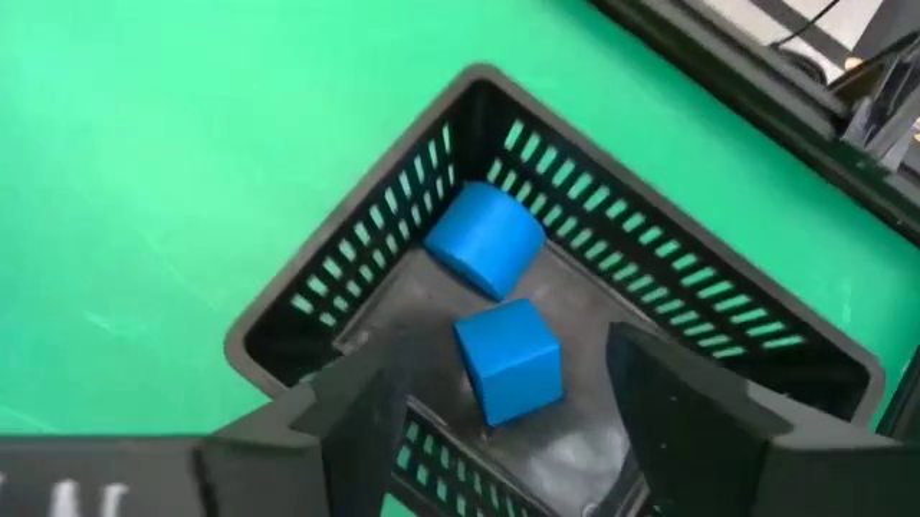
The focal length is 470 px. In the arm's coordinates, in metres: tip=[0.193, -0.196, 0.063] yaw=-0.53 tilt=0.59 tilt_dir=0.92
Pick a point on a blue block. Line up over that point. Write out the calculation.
Blue block: at (509, 343)
Where the gripper would land: (480, 349)
Error right in the picture ≈ 0.009 m
Error up in the picture ≈ 0.002 m
Picture right, in the arm's axes = (cos(yaw), sin(yaw)) = (cos(-0.53), sin(-0.53)) = (0.863, -0.506)
Picture up, in the arm's axes = (-sin(yaw), cos(yaw)) = (0.506, 0.863)
Move = error right × picture right + error up × picture up = 0.009 × (0.863, -0.506) + 0.002 × (0.506, 0.863) = (0.009, -0.003) m
New position = tip + move = (0.193, -0.196) + (0.009, -0.003) = (0.202, -0.199) m
Distance to move = √(0.009² + (-0.003)²) = 0.009 m
Lined up already (within 0.02 m)? 0.009 < 0.02, so yes
